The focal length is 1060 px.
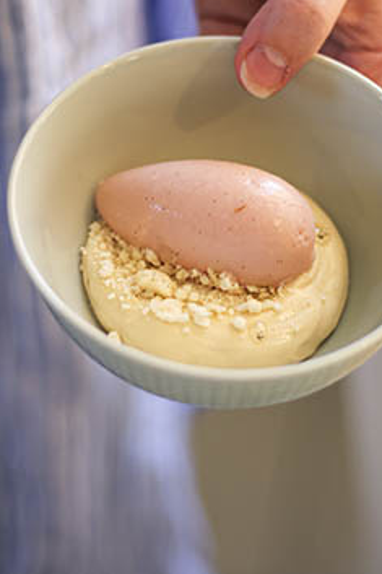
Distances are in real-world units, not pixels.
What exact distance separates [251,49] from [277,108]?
0.17 feet

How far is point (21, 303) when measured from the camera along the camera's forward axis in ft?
2.34

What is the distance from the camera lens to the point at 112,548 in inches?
36.2

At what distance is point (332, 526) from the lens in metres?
1.37

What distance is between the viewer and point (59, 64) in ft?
2.05

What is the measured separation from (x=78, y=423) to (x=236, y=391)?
1.48 ft

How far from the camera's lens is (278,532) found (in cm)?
137

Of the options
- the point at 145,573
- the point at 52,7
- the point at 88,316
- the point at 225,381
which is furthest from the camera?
the point at 145,573

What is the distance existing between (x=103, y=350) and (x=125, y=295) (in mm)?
54

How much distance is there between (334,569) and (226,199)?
1.01m

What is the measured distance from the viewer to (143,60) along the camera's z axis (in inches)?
17.1

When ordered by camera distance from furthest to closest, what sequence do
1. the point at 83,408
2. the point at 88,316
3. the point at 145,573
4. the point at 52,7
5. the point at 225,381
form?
the point at 145,573
the point at 83,408
the point at 52,7
the point at 88,316
the point at 225,381

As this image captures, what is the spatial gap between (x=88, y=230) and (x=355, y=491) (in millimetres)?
1009

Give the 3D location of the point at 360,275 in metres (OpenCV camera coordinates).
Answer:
(0.07, 0.00, 0.45)

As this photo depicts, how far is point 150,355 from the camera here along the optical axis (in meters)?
0.39

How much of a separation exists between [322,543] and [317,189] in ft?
3.18

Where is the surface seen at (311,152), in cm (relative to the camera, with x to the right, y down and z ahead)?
(5, -6, 46)

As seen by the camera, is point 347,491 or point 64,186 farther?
point 347,491

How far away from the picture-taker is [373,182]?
44 cm

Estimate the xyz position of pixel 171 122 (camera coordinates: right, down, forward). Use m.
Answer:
(-0.01, -0.07, 0.46)

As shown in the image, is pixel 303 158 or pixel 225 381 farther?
pixel 303 158

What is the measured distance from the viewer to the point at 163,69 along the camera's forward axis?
438 millimetres

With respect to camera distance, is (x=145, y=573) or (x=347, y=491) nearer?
(x=145, y=573)
